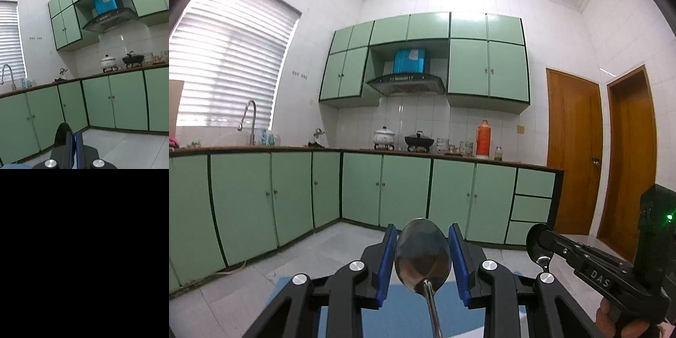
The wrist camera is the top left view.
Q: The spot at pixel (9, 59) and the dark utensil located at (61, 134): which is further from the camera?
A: the spot at pixel (9, 59)
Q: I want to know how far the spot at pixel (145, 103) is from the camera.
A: 4.8 feet
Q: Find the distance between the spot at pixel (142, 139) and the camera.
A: 4.6 feet
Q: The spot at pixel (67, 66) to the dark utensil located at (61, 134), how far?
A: 8.4 feet
